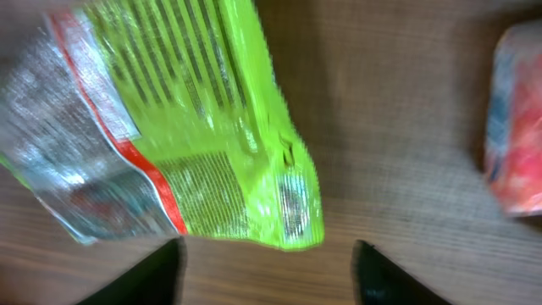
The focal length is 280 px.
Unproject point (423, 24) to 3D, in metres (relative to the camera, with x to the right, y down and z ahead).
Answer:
(0.062, -0.051, 0.109)

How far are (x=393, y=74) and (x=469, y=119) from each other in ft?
0.14

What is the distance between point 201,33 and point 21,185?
7.93 inches

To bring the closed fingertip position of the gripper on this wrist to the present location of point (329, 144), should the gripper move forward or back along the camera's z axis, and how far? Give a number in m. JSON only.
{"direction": "forward", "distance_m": 0.049}

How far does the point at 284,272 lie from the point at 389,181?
0.11m

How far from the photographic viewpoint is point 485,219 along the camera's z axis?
0.15 metres

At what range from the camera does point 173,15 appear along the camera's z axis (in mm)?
95

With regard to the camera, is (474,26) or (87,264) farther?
(87,264)

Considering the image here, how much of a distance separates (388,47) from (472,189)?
9.1 centimetres

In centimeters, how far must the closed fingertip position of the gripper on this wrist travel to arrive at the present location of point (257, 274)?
13.1

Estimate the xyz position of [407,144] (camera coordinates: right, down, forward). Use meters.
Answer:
(0.070, -0.004, 0.137)

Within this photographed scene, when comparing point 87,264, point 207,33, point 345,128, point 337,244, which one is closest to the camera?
point 207,33

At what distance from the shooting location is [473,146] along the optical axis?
13.2cm

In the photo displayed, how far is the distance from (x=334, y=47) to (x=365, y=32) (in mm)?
14

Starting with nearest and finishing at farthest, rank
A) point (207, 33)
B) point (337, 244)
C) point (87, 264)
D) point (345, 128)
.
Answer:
1. point (207, 33)
2. point (345, 128)
3. point (337, 244)
4. point (87, 264)

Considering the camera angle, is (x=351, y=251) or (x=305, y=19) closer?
(x=305, y=19)

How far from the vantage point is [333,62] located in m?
0.12

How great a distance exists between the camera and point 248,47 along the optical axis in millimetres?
98

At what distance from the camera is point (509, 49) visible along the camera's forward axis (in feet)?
0.34

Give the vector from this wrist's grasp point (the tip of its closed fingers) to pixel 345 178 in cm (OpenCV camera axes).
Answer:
(4.3, -2.0, 5.9)

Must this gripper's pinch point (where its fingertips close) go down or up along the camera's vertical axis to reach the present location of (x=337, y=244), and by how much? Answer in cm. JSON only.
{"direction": "down", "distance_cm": 2.7}

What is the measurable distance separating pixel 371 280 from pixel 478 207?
0.11m

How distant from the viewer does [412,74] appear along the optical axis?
0.12 metres

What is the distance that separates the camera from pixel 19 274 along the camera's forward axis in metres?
0.27

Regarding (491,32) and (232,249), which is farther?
(232,249)

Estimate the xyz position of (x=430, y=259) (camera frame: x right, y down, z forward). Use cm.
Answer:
(10.5, 7.0, 17.6)

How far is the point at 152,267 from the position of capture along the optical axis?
73mm
